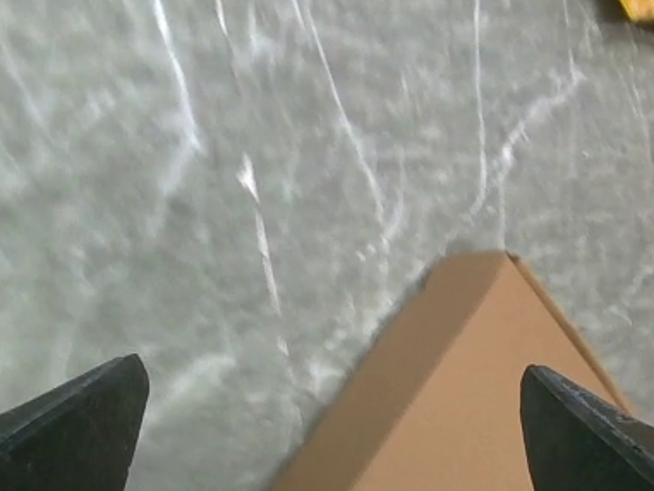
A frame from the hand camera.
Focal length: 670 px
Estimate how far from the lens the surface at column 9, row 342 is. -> Approximately 33.2 centimetres.
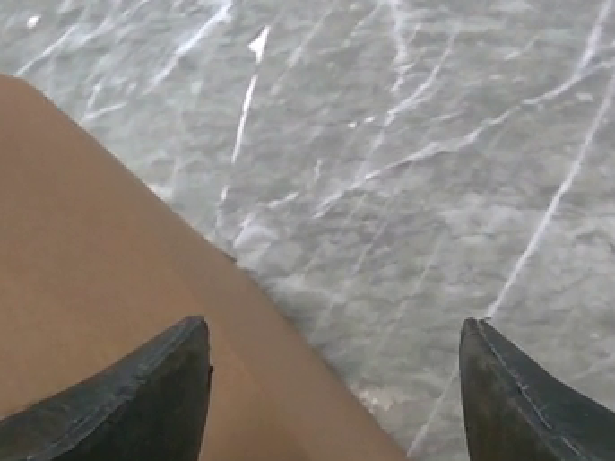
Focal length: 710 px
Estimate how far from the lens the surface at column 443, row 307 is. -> Approximately 35.9 centimetres.
